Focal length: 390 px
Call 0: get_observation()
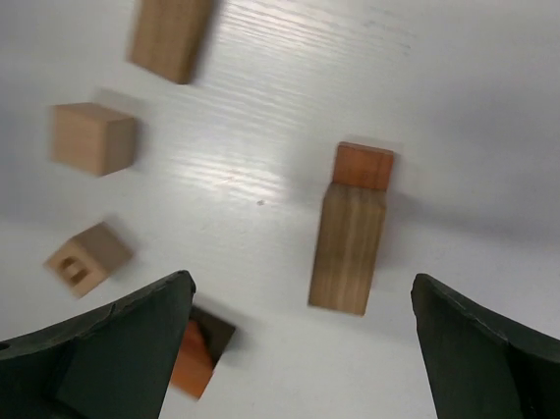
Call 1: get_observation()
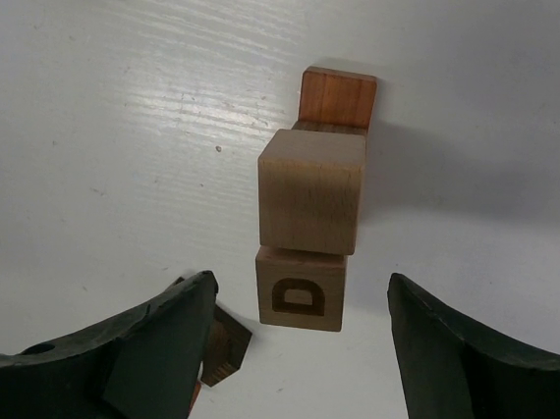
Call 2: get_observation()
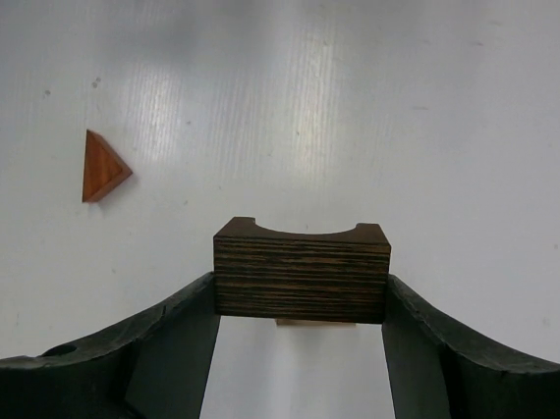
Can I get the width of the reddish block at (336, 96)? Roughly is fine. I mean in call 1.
3cm
